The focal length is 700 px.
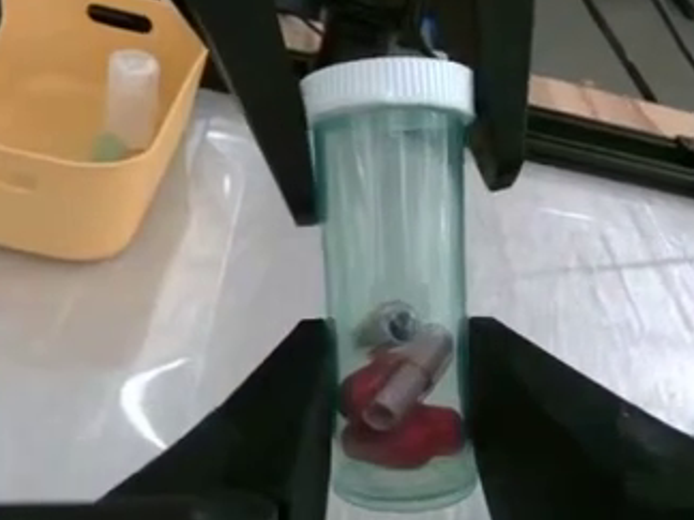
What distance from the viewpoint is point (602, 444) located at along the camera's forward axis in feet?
0.221

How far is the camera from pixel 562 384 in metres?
0.081

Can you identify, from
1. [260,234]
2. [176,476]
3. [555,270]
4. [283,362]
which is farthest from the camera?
[555,270]

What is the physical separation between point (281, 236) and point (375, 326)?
1.172 ft

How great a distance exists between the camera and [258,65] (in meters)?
0.101

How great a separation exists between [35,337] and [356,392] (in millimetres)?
295

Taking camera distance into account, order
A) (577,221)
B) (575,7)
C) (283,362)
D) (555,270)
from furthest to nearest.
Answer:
1. (575,7)
2. (577,221)
3. (555,270)
4. (283,362)

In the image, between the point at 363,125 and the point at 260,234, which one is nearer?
the point at 363,125

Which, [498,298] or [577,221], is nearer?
[498,298]

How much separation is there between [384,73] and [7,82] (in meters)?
0.444

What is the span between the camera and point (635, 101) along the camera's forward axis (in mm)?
723

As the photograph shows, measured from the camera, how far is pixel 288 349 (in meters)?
0.093

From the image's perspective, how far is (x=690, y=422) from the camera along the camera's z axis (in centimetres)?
40.6

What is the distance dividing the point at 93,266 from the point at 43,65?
0.183 meters

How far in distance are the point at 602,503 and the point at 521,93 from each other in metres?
0.060

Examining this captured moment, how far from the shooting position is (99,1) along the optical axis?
481 mm

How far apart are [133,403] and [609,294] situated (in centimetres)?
32.3

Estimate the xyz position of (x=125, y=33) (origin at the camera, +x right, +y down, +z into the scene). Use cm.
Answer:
(-15.8, -16.2, 49.0)

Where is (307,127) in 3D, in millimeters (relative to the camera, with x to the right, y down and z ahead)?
(-6, -19, 100)

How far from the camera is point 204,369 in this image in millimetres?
356

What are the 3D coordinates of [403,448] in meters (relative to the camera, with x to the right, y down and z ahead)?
(0.008, 0.025, 0.095)

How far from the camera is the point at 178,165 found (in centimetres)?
47.9

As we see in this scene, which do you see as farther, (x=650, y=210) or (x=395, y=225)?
(x=650, y=210)
